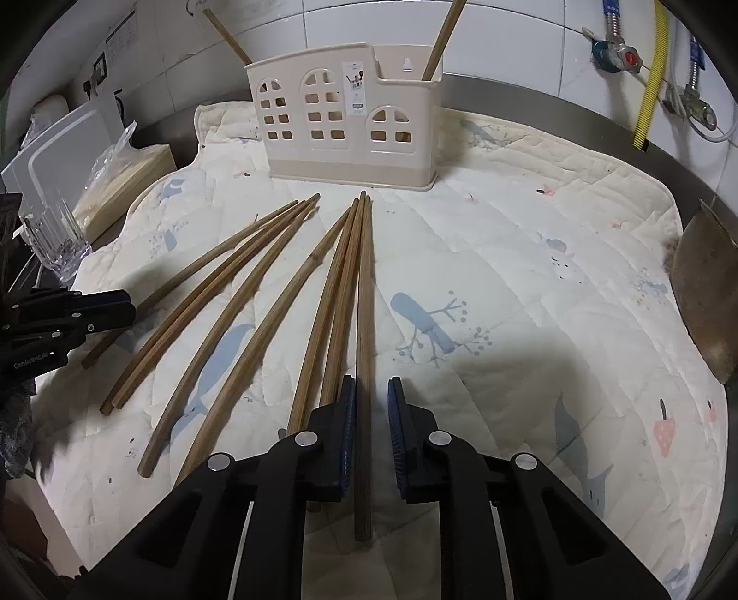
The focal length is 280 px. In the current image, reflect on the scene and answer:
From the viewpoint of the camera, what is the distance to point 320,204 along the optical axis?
0.241 metres

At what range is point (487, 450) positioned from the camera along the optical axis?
0.107 metres

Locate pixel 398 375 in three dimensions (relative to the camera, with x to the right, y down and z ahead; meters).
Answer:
(0.015, 0.029, 0.134)

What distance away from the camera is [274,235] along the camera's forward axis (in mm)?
214

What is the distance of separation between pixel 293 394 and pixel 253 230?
157mm

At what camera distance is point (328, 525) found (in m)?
0.091

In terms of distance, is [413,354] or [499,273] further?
[499,273]

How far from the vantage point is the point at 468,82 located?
23.0cm

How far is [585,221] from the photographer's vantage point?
0.726 feet

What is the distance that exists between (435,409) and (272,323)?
3.91 inches

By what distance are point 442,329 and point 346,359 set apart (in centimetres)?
5.4

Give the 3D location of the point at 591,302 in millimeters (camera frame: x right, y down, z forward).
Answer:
(158, -8, 155)

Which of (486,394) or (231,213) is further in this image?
(231,213)

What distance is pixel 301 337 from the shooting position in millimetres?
151

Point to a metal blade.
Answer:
[706,296]

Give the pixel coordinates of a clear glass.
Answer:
(58,240)

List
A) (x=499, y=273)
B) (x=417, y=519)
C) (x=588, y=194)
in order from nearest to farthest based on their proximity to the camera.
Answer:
(x=417, y=519) < (x=499, y=273) < (x=588, y=194)

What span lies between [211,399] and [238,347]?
0.034 metres

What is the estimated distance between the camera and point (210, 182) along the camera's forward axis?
310 millimetres
